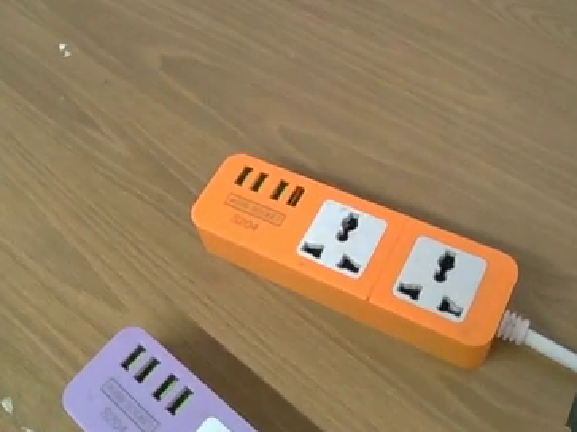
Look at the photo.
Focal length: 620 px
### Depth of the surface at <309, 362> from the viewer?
12 inches.

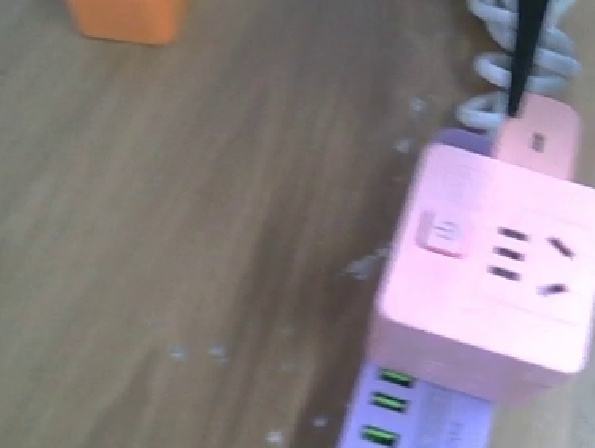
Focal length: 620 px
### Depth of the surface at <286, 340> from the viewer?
10 inches.

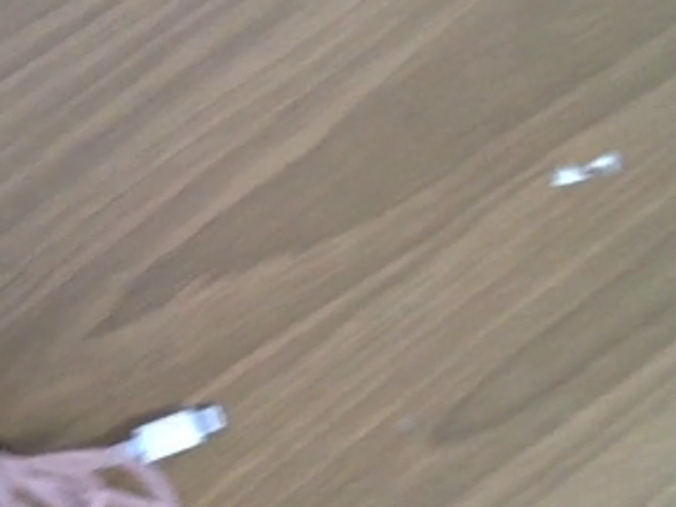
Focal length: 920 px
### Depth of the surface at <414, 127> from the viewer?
10 inches.

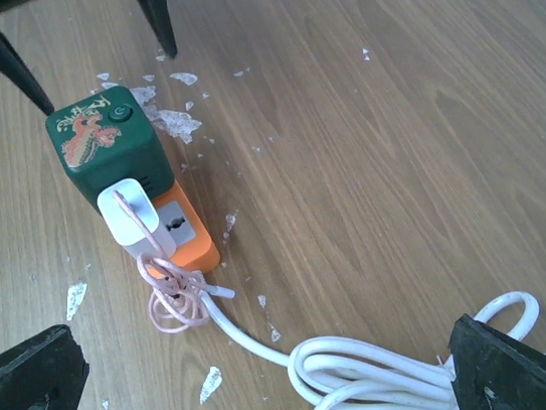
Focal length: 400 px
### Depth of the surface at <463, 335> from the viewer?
4 inches.

